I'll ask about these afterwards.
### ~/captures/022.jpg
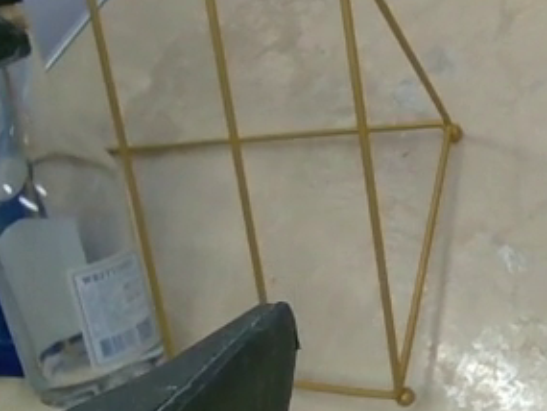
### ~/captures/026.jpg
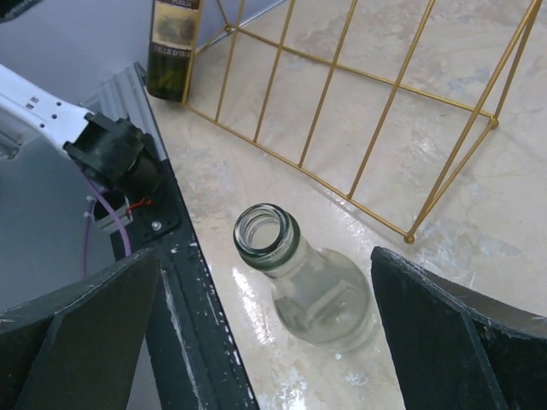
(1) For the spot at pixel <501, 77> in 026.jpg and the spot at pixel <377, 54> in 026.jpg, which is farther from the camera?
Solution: The spot at pixel <377, 54> in 026.jpg.
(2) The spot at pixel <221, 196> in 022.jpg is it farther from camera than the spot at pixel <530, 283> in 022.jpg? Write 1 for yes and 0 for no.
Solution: 1
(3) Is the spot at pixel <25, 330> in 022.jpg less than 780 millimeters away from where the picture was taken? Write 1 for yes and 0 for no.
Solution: 1
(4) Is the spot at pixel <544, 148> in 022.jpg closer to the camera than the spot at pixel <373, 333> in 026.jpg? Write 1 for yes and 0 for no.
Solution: 0
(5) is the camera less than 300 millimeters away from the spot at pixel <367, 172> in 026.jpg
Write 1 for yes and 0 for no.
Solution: 0
